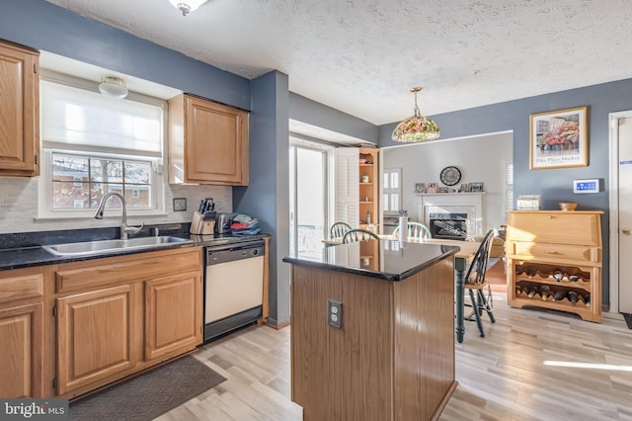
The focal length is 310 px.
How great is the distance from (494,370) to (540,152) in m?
2.67

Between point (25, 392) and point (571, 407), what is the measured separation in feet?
9.91

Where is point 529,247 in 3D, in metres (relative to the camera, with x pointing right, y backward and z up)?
(2.31, -3.36, -0.40)

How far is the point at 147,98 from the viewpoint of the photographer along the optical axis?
2787 mm

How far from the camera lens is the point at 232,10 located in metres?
2.03

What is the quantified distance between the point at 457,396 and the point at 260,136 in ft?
8.74

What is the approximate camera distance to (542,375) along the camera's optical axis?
2.13 metres

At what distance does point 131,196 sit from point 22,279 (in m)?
1.21

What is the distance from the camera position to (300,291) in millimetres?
1559

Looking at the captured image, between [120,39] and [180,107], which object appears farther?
[180,107]

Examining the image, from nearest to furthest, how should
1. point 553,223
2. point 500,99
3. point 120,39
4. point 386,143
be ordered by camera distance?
point 120,39 → point 553,223 → point 500,99 → point 386,143

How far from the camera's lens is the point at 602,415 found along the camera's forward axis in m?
1.72

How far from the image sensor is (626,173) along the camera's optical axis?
318 cm

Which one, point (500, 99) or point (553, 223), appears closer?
point (553, 223)

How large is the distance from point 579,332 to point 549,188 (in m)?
1.59

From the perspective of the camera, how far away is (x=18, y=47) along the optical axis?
1868mm

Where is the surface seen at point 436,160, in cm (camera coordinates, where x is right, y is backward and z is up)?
(330, -847, 136)

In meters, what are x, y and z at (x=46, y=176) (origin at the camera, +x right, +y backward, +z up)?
(-1.97, -2.28, 0.25)

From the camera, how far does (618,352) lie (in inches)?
95.7

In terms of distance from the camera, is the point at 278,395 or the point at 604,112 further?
the point at 604,112

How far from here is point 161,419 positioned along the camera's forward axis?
1720mm

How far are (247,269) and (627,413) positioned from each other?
2670 millimetres

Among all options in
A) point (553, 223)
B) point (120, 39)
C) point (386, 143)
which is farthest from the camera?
point (386, 143)
